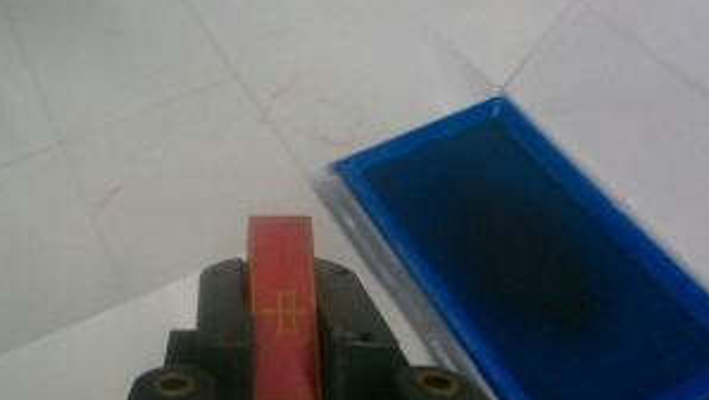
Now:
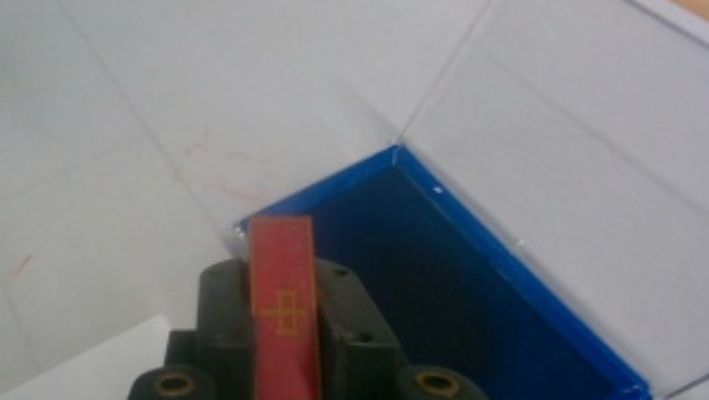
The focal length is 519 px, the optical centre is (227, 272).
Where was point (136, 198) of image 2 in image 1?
[224, 139]
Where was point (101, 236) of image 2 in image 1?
[188, 174]
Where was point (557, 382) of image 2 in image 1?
[666, 342]
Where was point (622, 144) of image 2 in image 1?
out of view
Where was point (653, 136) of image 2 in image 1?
out of view
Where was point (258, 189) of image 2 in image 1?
[347, 136]
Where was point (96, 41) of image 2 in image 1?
out of view
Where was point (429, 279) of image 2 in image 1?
[530, 232]
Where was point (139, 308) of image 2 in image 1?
[225, 244]
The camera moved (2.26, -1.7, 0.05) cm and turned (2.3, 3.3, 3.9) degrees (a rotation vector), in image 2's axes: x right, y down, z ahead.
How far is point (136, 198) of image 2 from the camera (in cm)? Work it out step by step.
In image 1: (224, 139)
Lens distortion: small
With the camera's turn undone = (224, 139) rotated by (-2.3, -3.3, -3.9) degrees = (186, 162)
Disparity in x = 186 - 136 = 50 px
Pixels from centre = 186 - 227 = -41 px
Depth = (focal length × move right - pixels from centre × move ahead) / disparity = (519 × 2.26 - (-41) × 0.05) / 50 = (1172.94 - (-2.05)) / 50 = 1174.99 / 50 = 23.5 cm
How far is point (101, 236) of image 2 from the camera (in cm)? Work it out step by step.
In image 1: (188, 174)
Lens distortion: small
With the camera's turn undone = (188, 174) rotated by (-2.3, -3.3, -3.9) degrees = (152, 199)
Disparity in x = 152 - 101 = 51 px
Pixels from centre = 152 - 227 = -75 px
Depth = (focal length × move right - pixels from centre × move ahead) / disparity = (519 × 2.26 - (-75) × 0.05) / 51 = (1172.94 - (-3.75)) / 51 = 1176.69 / 51 = 23.1 cm
